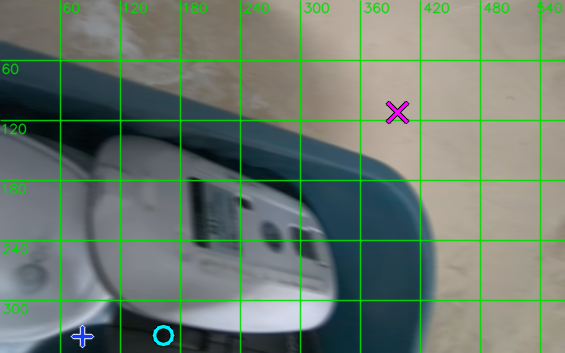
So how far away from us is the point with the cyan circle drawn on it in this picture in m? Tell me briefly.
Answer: Looks like 0.111m.
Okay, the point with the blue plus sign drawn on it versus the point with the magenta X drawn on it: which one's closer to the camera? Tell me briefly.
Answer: It's the point with the blue plus sign drawn on it.
